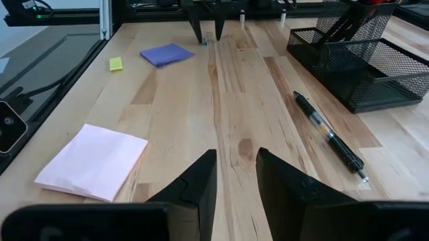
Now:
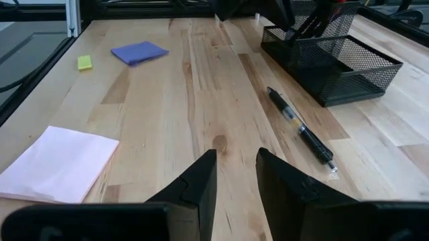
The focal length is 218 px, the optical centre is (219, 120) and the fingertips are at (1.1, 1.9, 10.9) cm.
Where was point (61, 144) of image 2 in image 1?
[95, 142]
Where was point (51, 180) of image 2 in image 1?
[88, 175]
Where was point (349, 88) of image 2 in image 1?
[382, 94]
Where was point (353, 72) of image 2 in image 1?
[387, 78]
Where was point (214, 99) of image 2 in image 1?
[239, 102]
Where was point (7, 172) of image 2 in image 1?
[49, 165]
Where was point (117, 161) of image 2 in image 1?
[146, 160]
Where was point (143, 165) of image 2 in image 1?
[171, 165]
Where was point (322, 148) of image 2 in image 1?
[351, 156]
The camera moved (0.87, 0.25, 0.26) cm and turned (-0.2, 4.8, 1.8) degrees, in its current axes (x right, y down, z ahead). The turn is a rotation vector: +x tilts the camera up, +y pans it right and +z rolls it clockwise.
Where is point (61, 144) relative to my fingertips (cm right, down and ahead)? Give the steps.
In image 1: (95, 142)
Lens distortion: small
Corrected for the turn = (95, 142) rotated by (0.2, -4.8, -1.8) degrees = (70, 147)
Shift in x = 70 - 61 = 9 px, too small to triangulate
Estimated depth ≈ 21.8 cm
Right of the camera ≈ -16.0 cm
Down from the camera ≈ 2.5 cm
Offset = (right, down, depth) - fingertips = (-16.0, 2.5, 21.8) - (1.1, 1.9, 10.9) = (-17.1, 0.6, 10.9) cm
Between the fingers? no
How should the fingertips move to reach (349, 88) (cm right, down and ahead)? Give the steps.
In image 1: (382, 94)
Lens distortion: small
Corrected for the turn = (382, 94) rotated by (0.2, -4.8, -1.8) degrees = (354, 90)
Shift in x = 354 - 349 = 5 px, too small to triangulate
Estimated depth ≈ 27.9 cm
Right of the camera ≈ 16.8 cm
Down from the camera ≈ -4.2 cm
Offset = (right, down, depth) - fingertips = (16.8, -4.2, 27.9) - (1.1, 1.9, 10.9) = (15.7, -6.1, 17.0) cm
Between the fingers? no
